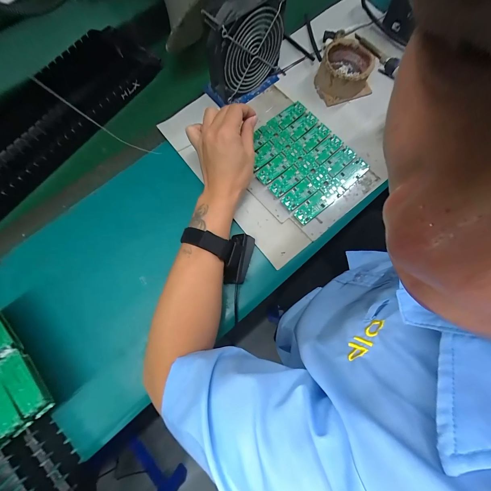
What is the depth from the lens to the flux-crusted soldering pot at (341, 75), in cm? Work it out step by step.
Edges: (344, 36), (344, 102)
Real span across the view ~ 11.5 cm
Span in pixels = 102 - 36 = 66 px
Focal length ~ 240 px
Depth = focal length * real span / span in pixels = 240 * 11.5 / 66 = 41.8 cm
